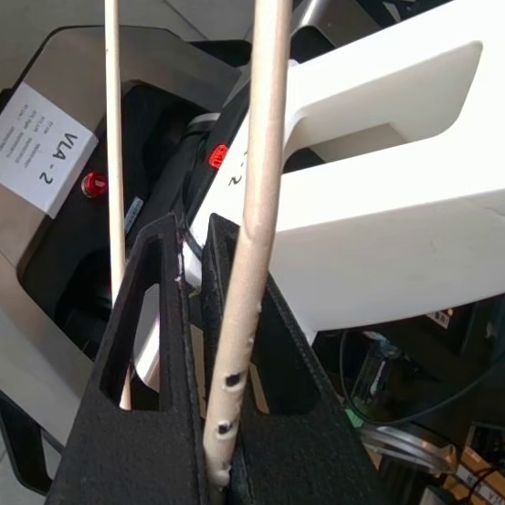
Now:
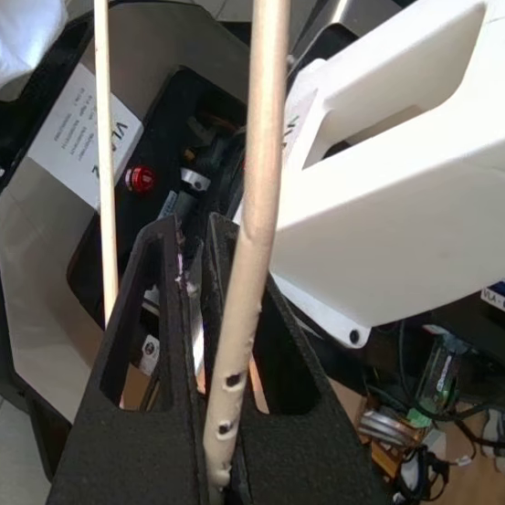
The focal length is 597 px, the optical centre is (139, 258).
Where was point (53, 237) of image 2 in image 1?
[2, 238]
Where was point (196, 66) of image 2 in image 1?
[153, 80]
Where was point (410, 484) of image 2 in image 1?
out of view
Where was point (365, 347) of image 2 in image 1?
hidden
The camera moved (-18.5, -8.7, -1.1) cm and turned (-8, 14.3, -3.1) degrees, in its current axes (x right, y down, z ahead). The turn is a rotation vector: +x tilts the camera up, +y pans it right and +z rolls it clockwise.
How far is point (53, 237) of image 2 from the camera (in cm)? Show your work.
Match in image 1: (2, 238)
Lens distortion: small
With the camera's turn undone = (2, 238) rotated by (8, -14.3, 3.1) degrees = (-168, 134)
Parallax in x = -168 − 53 = -221 px
Pixels from centre = -168 − 139 = -307 px
Depth = (focal length × move right − pixels from centre × move ahead) ÷ parallax = (597 × (-18.5) − (-307) × (-1.1)) ÷ (-221) = (-11044.5 − 337.7) ÷ (-221) = -11382.2 ÷ (-221) = 51.5 cm
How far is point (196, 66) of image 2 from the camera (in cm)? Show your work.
Match in image 1: (153, 80)
Lens distortion: small
With the camera's turn undone = (153, 80) rotated by (8, -14.3, 3.1) degrees = (11, -25)
Parallax in x = 11 − 196 = -185 px
Pixels from centre = 11 − 139 = -128 px
Depth = (focal length × move right − pixels from centre × move ahead) ÷ parallax = (597 × (-18.5) − (-128) × (-1.1)) ÷ (-185) = (-11044.5 − 140.8) ÷ (-185) = -11185.3 ÷ (-185) = 60.5 cm
